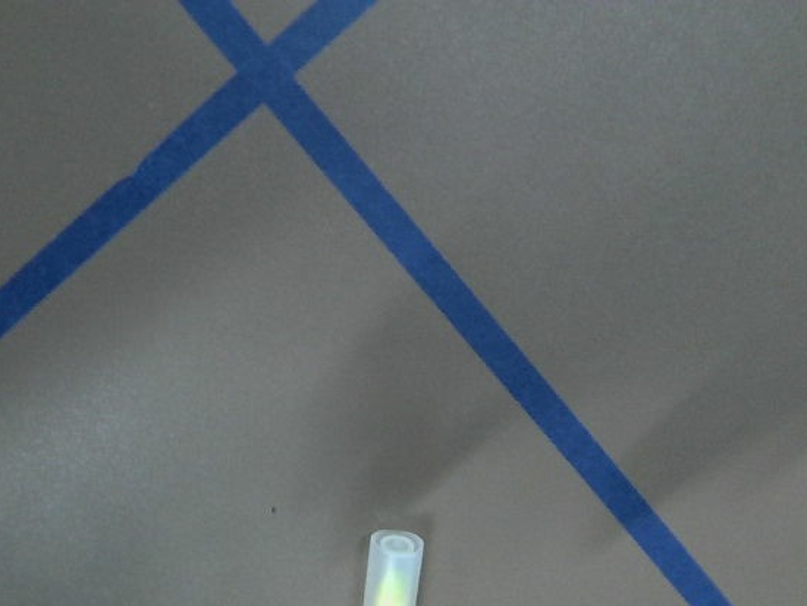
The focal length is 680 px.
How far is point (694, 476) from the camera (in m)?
0.204
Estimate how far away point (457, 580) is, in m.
0.210
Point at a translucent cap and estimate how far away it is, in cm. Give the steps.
Pixel: (395, 558)
Edge pixels: (364, 593), (415, 599)
Size in the image = √((415 - 364)² + (599 - 593)²) = 51 px
Real size ≈ 1.5 cm
Distance from the camera = focal length × real size / size in the image = 680 × 1.5 / 51 = 20.0 cm
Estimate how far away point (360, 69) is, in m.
0.179
